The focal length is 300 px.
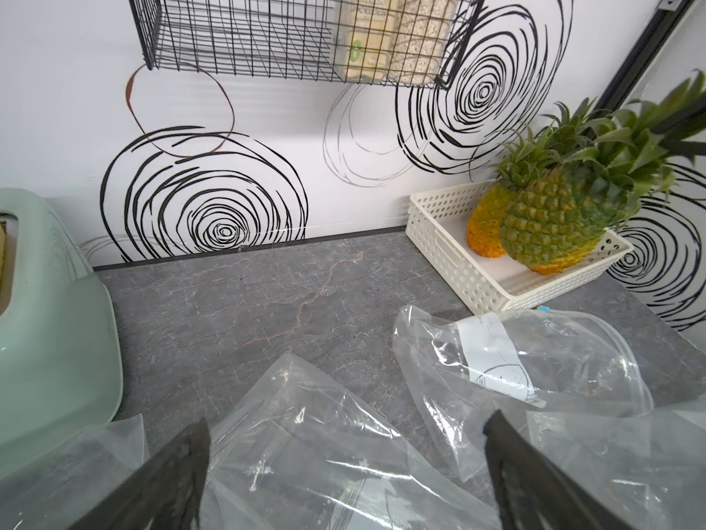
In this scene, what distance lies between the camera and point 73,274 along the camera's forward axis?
0.291 meters

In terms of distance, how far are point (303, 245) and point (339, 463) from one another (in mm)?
334

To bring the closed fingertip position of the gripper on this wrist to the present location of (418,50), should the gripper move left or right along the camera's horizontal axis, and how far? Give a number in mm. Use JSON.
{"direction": "right", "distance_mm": 60}

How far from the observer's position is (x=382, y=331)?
444 millimetres

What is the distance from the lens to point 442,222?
64.5 cm

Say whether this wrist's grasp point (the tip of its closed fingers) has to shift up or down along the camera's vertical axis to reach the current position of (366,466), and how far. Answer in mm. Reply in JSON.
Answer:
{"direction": "down", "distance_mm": 155}

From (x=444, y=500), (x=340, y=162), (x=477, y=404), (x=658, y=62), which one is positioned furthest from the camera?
(x=658, y=62)

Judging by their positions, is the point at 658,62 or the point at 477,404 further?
the point at 658,62

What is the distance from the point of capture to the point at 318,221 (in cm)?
58.1

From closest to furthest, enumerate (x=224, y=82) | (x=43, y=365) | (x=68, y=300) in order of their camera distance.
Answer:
(x=43, y=365) < (x=68, y=300) < (x=224, y=82)

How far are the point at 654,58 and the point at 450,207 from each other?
42.7cm

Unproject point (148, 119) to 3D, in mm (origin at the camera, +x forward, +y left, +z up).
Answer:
(373, 263, 174)

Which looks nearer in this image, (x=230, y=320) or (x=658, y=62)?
(x=230, y=320)

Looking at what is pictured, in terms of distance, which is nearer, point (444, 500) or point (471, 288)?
point (444, 500)

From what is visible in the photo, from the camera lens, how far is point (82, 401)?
0.261 m

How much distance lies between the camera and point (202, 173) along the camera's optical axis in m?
0.443

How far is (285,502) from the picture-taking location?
11.40 inches

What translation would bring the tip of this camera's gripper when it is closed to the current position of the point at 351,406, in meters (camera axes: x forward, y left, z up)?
(0.269, 0.000, -0.111)

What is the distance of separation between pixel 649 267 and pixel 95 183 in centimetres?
97.9

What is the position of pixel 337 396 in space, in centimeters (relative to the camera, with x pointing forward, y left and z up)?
(36.9, 2.0, -15.5)

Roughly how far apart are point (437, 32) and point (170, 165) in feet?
1.235

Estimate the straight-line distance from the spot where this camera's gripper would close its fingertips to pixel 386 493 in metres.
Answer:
0.277

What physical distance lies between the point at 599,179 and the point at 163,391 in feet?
1.942

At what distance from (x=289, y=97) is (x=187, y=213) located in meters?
0.236

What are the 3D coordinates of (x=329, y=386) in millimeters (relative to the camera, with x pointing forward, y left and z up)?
(377, 30, -145)

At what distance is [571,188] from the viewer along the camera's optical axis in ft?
1.361

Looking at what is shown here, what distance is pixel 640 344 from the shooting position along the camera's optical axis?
1.666 ft
